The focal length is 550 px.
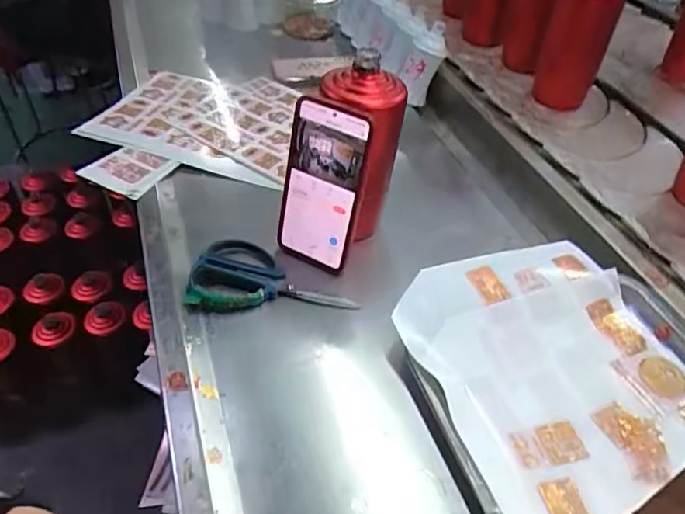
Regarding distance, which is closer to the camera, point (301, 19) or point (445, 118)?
point (445, 118)

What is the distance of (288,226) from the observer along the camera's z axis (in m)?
0.57

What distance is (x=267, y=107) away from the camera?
32.33 inches

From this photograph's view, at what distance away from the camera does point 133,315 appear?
3.485 ft

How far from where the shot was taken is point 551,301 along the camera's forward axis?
539mm

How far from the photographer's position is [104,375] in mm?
1097

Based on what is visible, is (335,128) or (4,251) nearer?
(335,128)

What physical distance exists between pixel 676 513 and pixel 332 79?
0.43 meters

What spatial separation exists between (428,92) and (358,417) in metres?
0.61

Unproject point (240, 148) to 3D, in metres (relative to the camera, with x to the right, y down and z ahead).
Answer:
(-0.134, -0.141, 0.721)

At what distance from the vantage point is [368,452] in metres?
0.44

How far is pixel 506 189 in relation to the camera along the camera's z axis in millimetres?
777

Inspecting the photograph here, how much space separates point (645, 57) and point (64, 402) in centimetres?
126.2

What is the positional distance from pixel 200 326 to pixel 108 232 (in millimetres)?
798

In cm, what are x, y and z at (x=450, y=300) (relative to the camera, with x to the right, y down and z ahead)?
(10.2, 4.1, 52.4)

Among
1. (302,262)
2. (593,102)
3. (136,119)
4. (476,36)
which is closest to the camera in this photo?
(302,262)

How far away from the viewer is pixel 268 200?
0.65 meters

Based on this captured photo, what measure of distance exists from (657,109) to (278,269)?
0.60 meters

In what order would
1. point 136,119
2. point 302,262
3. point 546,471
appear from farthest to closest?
point 136,119
point 302,262
point 546,471

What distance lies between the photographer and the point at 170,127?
2.428 ft

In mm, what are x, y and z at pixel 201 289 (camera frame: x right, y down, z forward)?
(-135, 32, 527)

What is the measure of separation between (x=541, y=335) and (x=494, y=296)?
0.06 meters

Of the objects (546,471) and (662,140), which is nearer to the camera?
(546,471)
